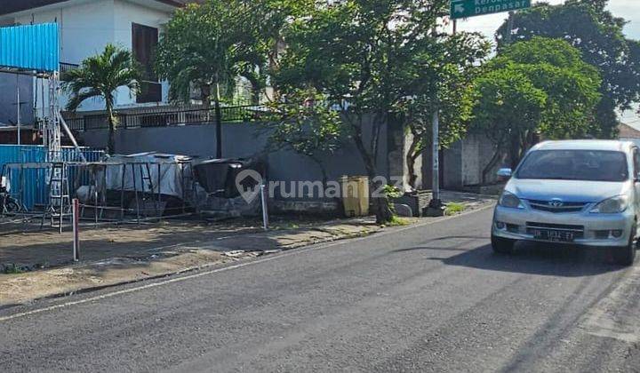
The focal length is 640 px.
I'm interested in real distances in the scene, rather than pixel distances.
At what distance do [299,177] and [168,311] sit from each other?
42.0ft

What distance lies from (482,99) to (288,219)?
11191 millimetres

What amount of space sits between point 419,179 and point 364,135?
429cm

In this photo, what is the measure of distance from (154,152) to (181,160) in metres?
4.53

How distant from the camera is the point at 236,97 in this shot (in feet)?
71.0

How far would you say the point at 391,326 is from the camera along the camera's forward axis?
6.17 metres

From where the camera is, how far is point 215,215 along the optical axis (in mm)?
17797

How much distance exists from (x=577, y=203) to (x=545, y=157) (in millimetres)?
1584

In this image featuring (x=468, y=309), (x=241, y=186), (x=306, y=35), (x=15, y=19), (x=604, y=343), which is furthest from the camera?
(x=15, y=19)

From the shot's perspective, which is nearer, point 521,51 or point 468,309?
point 468,309

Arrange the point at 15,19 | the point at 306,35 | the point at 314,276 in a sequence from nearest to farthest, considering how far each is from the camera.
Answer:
the point at 314,276 < the point at 306,35 < the point at 15,19

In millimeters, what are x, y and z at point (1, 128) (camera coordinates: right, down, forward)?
(-10928, -1997, 21953)

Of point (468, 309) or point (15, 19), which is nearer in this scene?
point (468, 309)

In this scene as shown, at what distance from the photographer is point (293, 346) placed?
554cm

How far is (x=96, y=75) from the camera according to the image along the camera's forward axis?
2061 cm

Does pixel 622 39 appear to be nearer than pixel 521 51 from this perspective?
No

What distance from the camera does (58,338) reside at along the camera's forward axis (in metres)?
5.80

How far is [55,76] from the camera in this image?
1814 cm

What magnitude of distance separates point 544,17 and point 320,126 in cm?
3458

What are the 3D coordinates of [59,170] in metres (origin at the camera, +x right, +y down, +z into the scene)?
(-7.27, -0.43, 17.84)

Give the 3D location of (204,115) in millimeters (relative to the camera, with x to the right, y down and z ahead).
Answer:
(-4091, -2524, 22578)

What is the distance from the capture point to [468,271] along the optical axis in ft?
29.3

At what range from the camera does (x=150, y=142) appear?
22.4 m
